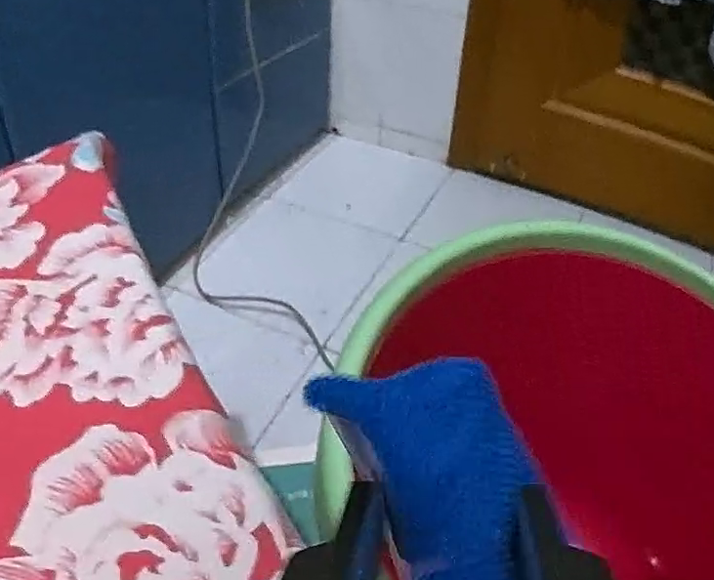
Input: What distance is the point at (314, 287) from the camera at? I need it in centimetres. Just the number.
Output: 103.8
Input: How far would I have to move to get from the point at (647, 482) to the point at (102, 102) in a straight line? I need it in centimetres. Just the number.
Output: 77.7
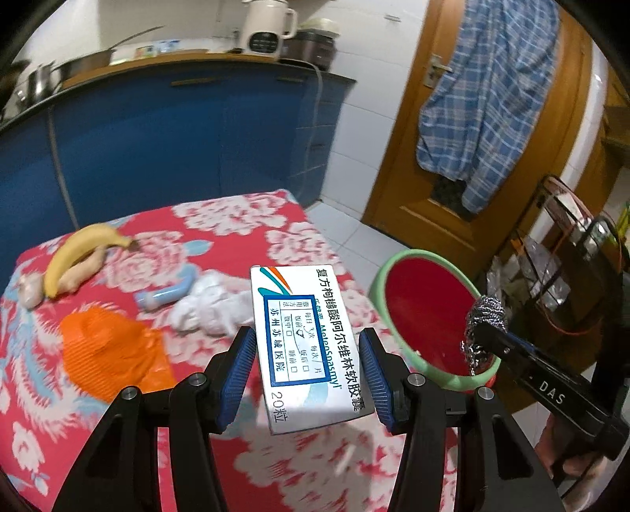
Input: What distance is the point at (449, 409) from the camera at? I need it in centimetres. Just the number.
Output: 6.4
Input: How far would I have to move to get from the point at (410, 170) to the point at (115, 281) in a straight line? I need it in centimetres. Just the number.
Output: 123.6
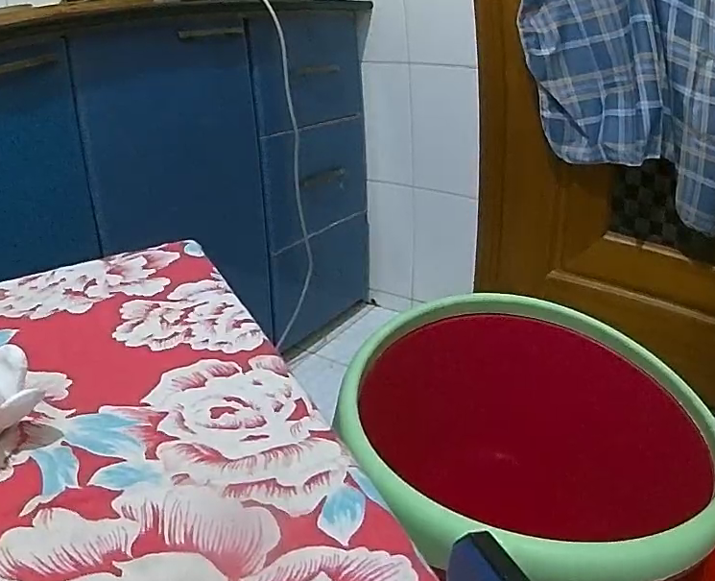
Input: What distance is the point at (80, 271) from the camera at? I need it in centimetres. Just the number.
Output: 46.1
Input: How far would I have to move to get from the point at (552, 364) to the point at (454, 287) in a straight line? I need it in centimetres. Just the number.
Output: 104.4
